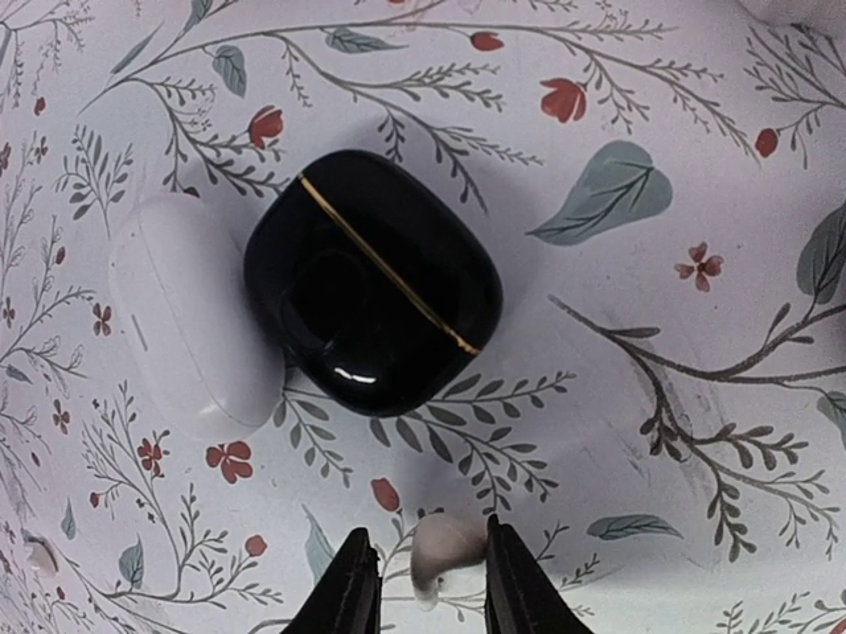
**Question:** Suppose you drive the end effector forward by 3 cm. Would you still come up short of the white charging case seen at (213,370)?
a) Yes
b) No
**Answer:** b) No

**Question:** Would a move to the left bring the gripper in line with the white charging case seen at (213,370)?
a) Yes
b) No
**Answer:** a) Yes

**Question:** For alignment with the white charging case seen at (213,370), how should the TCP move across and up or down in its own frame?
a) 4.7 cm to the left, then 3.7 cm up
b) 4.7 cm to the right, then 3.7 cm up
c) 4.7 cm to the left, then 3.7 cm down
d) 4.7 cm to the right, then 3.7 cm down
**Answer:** a) 4.7 cm to the left, then 3.7 cm up

